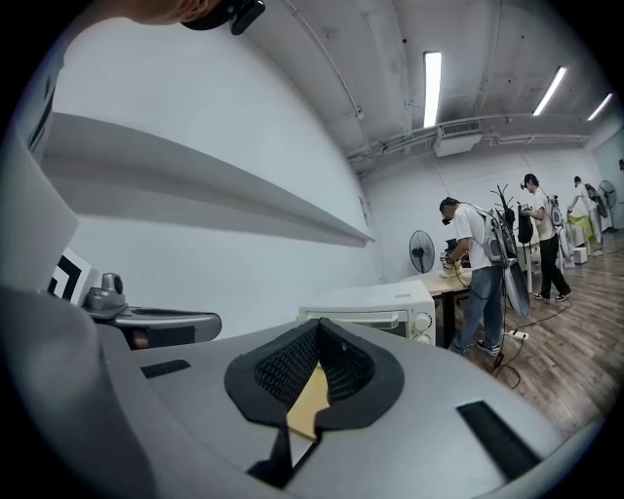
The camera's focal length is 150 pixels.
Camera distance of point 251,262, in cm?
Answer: 56.3 centimeters
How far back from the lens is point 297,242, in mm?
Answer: 878 millimeters
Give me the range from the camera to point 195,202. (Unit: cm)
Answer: 39.6 centimeters
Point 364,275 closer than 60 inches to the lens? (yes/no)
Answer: no
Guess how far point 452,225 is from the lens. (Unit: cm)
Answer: 224.9 centimeters
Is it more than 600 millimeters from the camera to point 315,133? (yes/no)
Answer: yes
